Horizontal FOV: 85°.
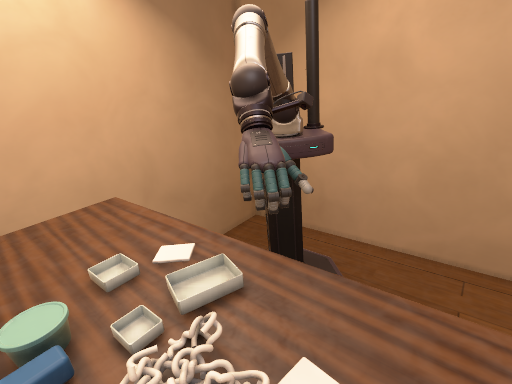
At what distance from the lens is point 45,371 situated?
41.6cm

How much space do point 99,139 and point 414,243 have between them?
2038mm

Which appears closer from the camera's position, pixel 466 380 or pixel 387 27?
pixel 466 380

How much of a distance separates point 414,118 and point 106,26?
69.70 inches

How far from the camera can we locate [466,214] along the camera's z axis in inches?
63.68

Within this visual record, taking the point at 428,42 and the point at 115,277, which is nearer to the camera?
the point at 115,277

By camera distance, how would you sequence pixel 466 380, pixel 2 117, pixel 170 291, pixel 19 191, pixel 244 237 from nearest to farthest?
1. pixel 466 380
2. pixel 170 291
3. pixel 2 117
4. pixel 19 191
5. pixel 244 237

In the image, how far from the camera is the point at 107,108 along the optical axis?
1530mm

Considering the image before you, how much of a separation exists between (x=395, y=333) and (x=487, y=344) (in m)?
0.133

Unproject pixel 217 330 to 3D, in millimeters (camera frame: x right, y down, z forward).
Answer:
(-63, 225, 454)

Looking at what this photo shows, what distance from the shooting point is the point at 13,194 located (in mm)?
1276

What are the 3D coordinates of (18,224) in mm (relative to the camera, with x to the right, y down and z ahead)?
(-1111, 152, 1306)

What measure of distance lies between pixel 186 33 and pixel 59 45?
0.781m

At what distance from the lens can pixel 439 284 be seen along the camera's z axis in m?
1.610

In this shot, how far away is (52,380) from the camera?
422 mm

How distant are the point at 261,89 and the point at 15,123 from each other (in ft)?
4.292

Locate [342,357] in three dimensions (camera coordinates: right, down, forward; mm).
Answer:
(137, 262, 441)

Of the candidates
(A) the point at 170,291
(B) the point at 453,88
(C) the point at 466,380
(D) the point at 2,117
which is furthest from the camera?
(B) the point at 453,88

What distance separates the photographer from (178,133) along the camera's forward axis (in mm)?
1906

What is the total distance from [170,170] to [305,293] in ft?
5.015

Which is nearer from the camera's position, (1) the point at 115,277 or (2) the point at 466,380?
(2) the point at 466,380

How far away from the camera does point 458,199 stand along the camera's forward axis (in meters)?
1.618

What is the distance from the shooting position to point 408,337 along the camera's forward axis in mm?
464
